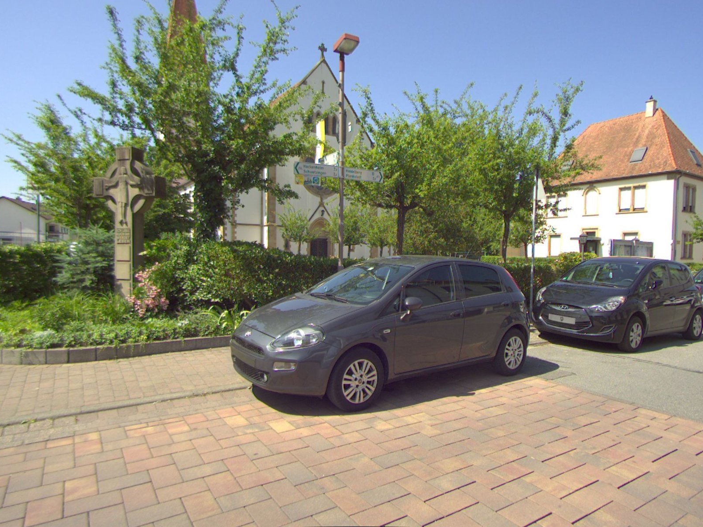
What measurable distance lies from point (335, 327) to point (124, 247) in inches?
200

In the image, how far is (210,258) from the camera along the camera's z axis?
699 cm

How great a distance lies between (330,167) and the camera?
736 centimetres

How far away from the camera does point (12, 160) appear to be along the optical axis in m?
11.3

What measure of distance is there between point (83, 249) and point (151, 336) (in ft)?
9.32

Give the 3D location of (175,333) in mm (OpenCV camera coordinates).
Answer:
(-2512, 968, 6217)

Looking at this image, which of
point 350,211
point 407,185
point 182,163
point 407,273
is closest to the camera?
point 407,273

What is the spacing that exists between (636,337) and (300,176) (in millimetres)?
6373

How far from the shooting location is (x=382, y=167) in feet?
27.0

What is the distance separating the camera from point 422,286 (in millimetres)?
5548

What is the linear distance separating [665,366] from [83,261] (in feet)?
31.2

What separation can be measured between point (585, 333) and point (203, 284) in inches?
252

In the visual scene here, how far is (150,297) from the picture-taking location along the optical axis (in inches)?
286

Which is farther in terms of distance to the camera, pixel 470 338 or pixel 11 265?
pixel 11 265

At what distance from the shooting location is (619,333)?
280 inches

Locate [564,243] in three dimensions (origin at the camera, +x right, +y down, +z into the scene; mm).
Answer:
(18792, -1661, 37799)

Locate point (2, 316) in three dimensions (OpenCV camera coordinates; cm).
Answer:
(-551, 80, 693)

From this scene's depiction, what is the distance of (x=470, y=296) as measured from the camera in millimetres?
5299

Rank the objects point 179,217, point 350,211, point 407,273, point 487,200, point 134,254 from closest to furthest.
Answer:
point 407,273 < point 134,254 < point 487,200 < point 350,211 < point 179,217

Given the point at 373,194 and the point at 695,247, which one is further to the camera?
the point at 695,247

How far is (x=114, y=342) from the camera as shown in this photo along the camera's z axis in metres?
5.74

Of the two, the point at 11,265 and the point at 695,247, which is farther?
the point at 695,247

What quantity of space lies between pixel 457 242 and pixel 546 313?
13663 mm
